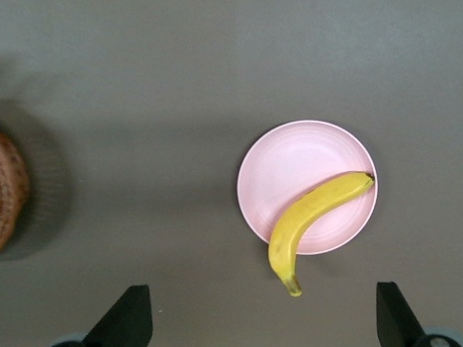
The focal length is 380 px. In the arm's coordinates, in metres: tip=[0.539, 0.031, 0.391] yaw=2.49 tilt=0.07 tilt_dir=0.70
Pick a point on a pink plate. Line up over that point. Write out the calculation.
Pink plate: pixel (299, 154)
Spot straight below the gripper: (282, 144)
Offset right in the image ≈ 0.022 m
Offset up in the image ≈ -0.016 m
Image right, in the arm's axes = (cos(yaw), sin(yaw)) = (cos(2.49), sin(2.49)) = (-0.795, 0.606)
Image up, in the arm's axes = (-sin(yaw), cos(yaw)) = (-0.606, -0.795)
Move = offset right · image right + offset up · image up = 0.022 · (-0.795, 0.606) + (-0.016) · (-0.606, -0.795) = (-0.008, 0.026) m
Goal = tip + move = (0.539, 0.031) + (-0.008, 0.026) = (0.531, 0.057) m
Distance to move = √((-0.008)² + 0.026²) = 0.027 m
Lined up already (within 0.02 m)? 0.027 ≥ 0.02, so no
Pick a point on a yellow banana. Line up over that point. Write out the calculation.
Yellow banana: pixel (347, 186)
Spot straight below the gripper: (282, 144)
Offset right in the image ≈ 0.089 m
Offset up in the image ≈ -0.057 m
Image right, in the arm's axes = (cos(yaw), sin(yaw)) = (cos(2.49), sin(2.49)) = (-0.795, 0.606)
Image up, in the arm's axes = (-sin(yaw), cos(yaw)) = (-0.606, -0.795)
Move = offset right · image right + offset up · image up = 0.089 · (-0.795, 0.606) + (-0.057) · (-0.606, -0.795) = (-0.036, 0.099) m
Goal = tip + move = (0.539, 0.031) + (-0.036, 0.099) = (0.503, 0.130) m
Distance to move = √((-0.036)² + 0.099²) = 0.105 m
Lined up already (within 0.02 m)? 0.105 ≥ 0.02, so no
